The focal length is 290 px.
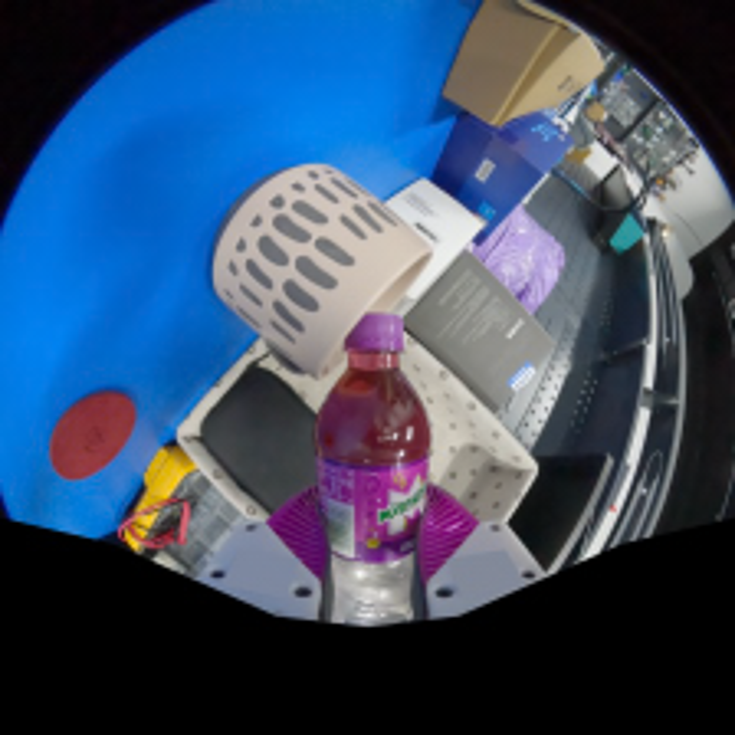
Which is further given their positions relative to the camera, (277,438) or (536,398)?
(536,398)

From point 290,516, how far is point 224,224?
0.471 feet

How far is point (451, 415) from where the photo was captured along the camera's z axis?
1.131 feet

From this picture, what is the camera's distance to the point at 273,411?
26.6cm

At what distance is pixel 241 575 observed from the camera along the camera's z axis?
0.06 m

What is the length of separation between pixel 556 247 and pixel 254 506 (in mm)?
597

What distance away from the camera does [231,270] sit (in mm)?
116

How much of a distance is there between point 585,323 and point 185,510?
1.07m

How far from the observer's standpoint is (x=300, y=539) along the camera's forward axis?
91 mm

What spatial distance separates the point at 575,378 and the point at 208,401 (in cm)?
85.5

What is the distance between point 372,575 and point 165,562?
320 mm

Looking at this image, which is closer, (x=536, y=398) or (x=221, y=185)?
(x=221, y=185)

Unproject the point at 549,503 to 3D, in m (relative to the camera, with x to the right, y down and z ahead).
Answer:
(0.275, 0.209, 0.333)

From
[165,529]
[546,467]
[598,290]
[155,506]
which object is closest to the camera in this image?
[155,506]

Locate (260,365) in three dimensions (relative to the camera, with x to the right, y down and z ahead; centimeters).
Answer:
(-11.1, -0.1, 28.2)

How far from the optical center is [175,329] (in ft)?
0.48

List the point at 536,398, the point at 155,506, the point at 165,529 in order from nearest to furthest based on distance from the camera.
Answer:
the point at 155,506 < the point at 165,529 < the point at 536,398

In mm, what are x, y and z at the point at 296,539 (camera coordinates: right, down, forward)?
(-27, 65, 91)

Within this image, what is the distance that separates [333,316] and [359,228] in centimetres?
3.9

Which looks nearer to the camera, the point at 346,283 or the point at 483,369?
the point at 346,283

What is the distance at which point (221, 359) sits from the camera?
23.2cm

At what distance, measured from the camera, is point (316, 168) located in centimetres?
11.6

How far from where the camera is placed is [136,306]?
4.05 inches
